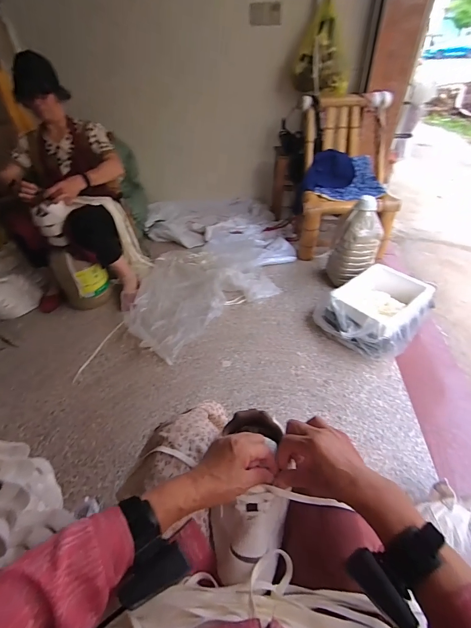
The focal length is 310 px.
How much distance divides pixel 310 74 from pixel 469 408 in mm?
1658

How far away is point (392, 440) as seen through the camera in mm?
928

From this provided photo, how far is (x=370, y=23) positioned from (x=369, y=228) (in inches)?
44.01

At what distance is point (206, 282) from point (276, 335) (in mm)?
425

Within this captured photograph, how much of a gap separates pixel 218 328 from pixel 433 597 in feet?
3.446

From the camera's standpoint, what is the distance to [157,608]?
0.339 metres

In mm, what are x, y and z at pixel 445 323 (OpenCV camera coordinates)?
(904, 40, 1342)

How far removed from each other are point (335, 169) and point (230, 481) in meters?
1.694

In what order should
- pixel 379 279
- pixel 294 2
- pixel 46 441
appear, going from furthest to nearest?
1. pixel 294 2
2. pixel 379 279
3. pixel 46 441

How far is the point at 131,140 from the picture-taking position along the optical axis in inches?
81.28

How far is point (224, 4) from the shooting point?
1.667m

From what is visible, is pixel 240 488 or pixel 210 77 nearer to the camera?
pixel 240 488

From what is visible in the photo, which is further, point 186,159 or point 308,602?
point 186,159

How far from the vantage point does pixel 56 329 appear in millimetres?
1291

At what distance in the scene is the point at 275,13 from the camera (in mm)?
1615

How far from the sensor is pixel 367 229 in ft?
4.299

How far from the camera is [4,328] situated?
4.110 feet

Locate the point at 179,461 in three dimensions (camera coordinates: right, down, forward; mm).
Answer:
(-81, 214, 452)

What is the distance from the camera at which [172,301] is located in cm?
138.0

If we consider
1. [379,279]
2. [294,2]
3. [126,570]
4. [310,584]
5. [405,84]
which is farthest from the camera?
[405,84]

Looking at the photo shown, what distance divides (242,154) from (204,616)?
7.202 ft

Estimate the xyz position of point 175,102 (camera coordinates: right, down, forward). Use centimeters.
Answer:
(-37.9, -133.4, 196.9)

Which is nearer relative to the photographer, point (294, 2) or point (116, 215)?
point (116, 215)
